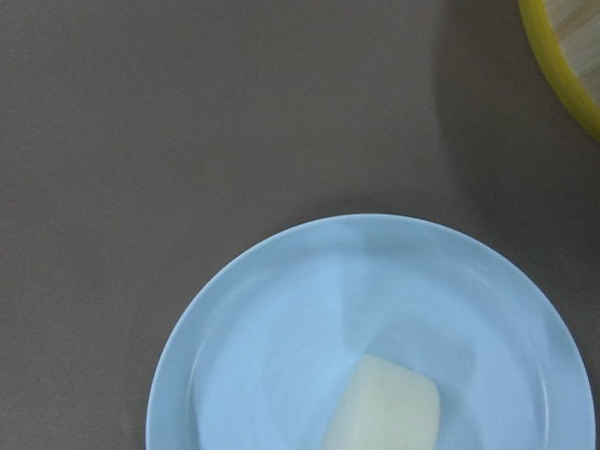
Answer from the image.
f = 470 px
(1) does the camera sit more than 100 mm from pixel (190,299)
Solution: yes
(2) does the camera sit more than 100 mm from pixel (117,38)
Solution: yes
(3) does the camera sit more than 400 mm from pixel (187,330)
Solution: no
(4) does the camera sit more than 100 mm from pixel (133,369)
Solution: yes
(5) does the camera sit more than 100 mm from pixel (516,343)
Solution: yes
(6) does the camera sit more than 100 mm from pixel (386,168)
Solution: yes
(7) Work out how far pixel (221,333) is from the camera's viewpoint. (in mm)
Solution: 206 mm
